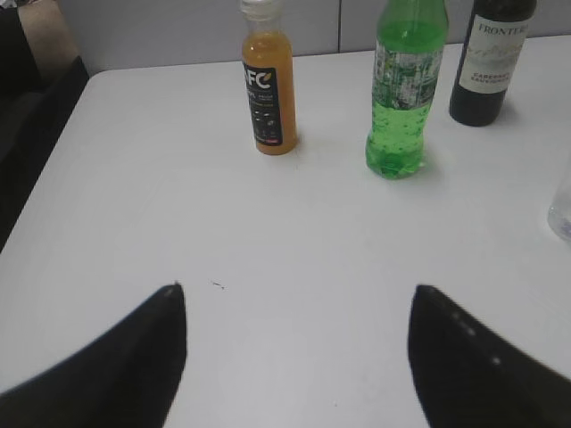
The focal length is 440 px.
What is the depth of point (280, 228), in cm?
44.4
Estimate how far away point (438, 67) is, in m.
0.389
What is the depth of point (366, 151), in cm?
49.3
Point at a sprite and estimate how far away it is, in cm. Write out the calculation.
Location: (403, 89)
Opposite edges: (372, 85), (435, 91)
Size in pixels = √((435 - 372)² + (91 - 85)²) = 63 px
Real size ≈ 5.8 cm
Depth = focal length × real size / size in pixels = 440 × 5.8 / 63 = 40.5 cm
